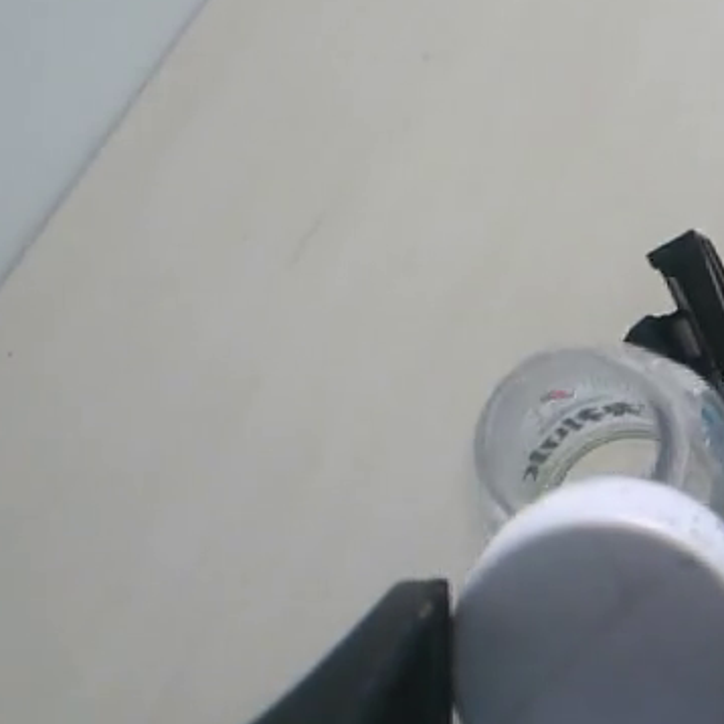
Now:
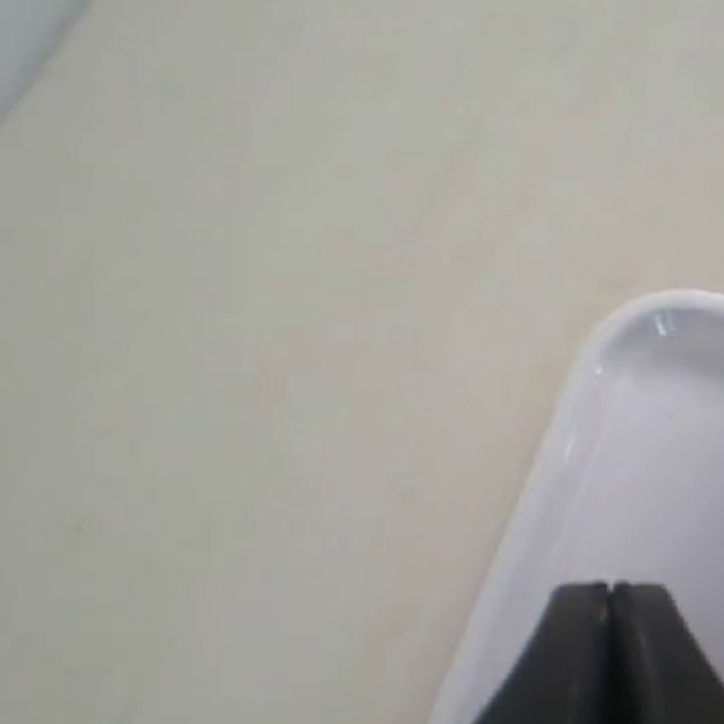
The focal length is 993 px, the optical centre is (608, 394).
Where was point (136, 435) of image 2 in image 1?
out of view
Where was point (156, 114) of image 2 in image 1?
out of view
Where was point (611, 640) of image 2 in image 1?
on the gripper
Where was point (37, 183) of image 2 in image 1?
out of view
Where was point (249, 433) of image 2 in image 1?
out of view
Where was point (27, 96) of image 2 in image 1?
out of view
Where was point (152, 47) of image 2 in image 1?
out of view
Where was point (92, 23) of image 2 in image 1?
out of view
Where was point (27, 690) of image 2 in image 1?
out of view
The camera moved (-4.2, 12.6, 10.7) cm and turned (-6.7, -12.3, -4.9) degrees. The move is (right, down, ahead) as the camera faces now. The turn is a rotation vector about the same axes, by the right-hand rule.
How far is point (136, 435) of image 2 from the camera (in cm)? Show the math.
In image 1: out of view, so can't triangulate
Depth: about 33.2 cm
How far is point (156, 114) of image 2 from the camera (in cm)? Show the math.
In image 1: out of view, so can't triangulate
Depth: about 38.1 cm
